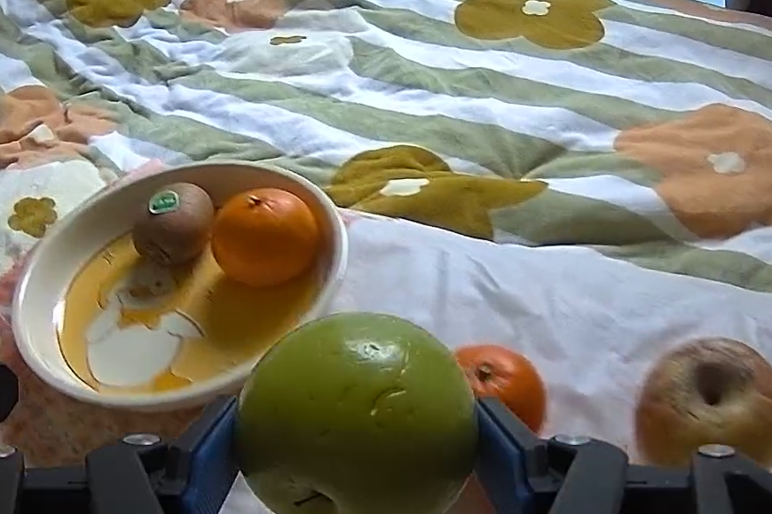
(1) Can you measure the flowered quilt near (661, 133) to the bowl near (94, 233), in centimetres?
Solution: 70.6 centimetres
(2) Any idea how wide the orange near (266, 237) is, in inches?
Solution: 2.4 inches
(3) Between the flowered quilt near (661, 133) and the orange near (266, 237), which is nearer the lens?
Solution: The orange
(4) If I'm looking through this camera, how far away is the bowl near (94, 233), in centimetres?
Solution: 42.3 centimetres
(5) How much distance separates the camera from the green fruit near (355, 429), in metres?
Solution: 0.113 metres
